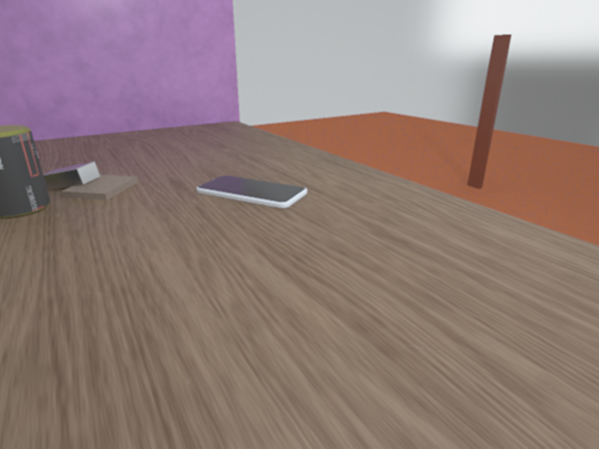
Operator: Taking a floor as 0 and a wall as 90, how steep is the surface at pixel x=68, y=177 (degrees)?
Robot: 90°.
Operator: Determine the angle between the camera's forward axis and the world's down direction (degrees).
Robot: 66°.
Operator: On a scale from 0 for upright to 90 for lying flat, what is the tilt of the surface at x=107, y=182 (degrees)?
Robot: 90°.
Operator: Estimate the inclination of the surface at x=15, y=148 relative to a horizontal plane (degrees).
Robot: 90°.
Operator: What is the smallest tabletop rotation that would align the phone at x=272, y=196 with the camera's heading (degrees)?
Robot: 64°.
